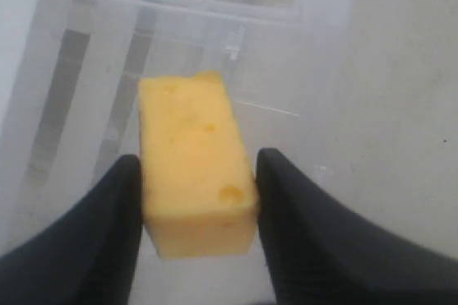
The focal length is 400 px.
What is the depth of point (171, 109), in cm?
14.4
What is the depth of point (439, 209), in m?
0.294
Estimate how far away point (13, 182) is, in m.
0.169
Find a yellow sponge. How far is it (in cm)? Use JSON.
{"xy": [192, 161], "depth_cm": 12.4}
